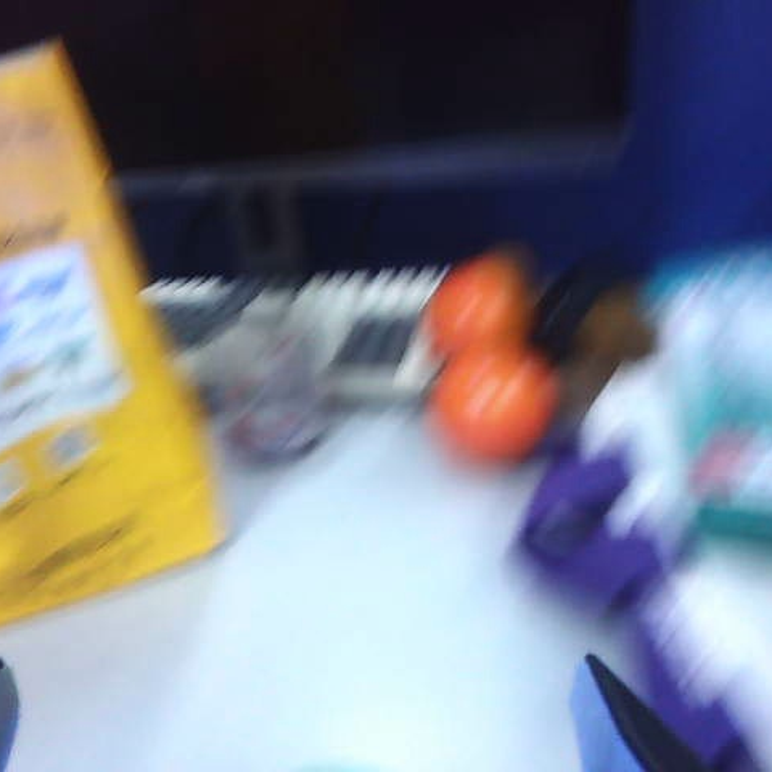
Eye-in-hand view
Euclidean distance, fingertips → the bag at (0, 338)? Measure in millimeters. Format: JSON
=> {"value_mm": 304}
